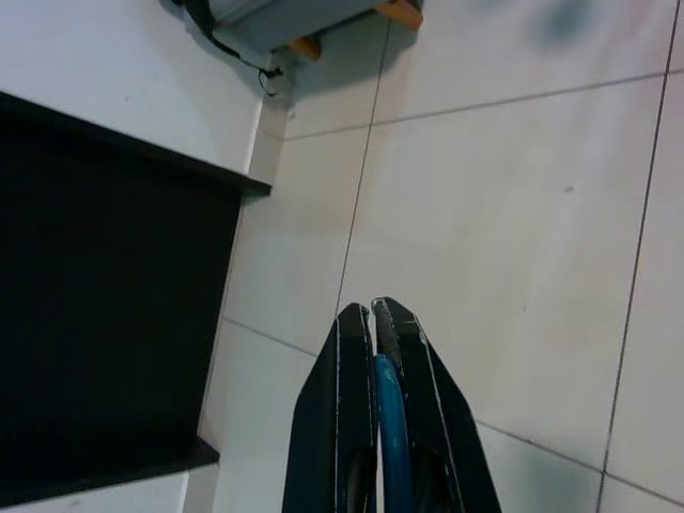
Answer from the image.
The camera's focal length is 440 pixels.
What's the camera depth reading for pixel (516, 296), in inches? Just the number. 29.0
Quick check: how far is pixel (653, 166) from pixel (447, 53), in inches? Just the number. 17.4
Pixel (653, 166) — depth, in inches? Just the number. 25.5
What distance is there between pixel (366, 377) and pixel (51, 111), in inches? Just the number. 40.7
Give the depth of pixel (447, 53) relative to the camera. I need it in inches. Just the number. 34.7
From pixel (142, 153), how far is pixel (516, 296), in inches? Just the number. 33.7
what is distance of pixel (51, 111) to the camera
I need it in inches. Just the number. 34.2
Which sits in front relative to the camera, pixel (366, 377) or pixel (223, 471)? pixel (366, 377)
